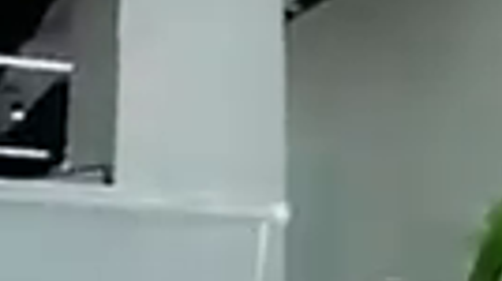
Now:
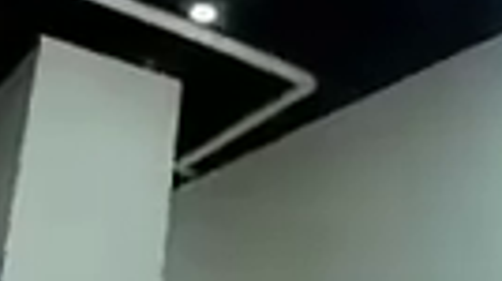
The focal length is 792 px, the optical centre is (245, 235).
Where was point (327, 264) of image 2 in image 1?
[452, 89]
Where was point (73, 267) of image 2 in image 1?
[187, 113]
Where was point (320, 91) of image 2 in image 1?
out of view
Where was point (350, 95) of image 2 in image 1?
out of view
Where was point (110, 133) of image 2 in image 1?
out of view
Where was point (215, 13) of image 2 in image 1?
out of view
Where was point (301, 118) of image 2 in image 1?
out of view
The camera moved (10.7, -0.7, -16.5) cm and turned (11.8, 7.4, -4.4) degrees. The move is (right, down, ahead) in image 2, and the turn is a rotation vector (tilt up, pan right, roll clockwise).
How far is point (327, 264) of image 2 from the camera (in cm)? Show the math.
In image 1: (452, 89)
Lens distortion: too large to triangulate
Depth by eye ~ 378.5 cm
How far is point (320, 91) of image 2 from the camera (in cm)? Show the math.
In image 1: out of view, so can't triangulate
Depth by eye ~ 406.6 cm
